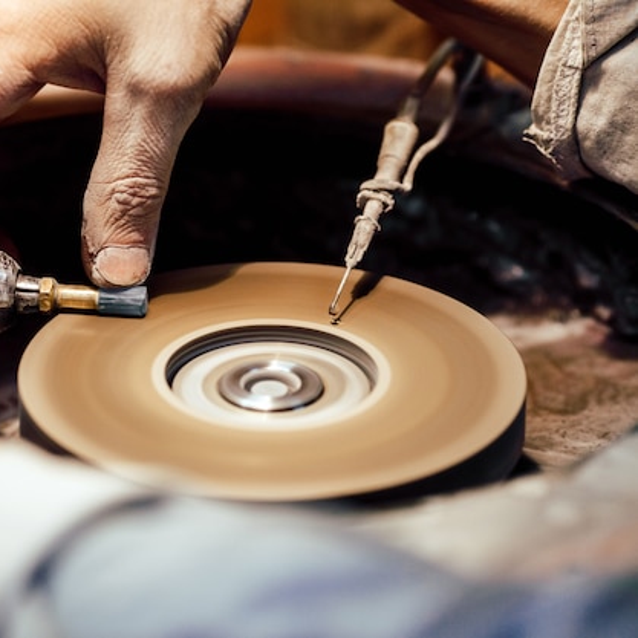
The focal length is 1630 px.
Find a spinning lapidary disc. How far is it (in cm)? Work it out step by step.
Position in the image: (280, 387)
Endpoints: (19, 378), (524, 392)
Size in pixels = √((524 - 19)² + (392 - 378)²) = 505 px
True size ≈ 14.8 cm
Depth = focal length · true size / size in pixels = 1630 · 14.8 / 505 = 47.8 cm
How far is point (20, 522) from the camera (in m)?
0.317
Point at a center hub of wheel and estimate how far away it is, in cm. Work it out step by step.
Position in the image: (271, 377)
Endpoints: (166, 375), (378, 377)
Size in pixels = √((378 - 166)² + (377 - 375)²) = 212 px
True size ≈ 6.5 cm
Depth = focal length · true size / size in pixels = 1630 · 6.5 / 212 = 50.0 cm
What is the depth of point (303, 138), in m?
0.652
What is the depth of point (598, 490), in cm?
33.6
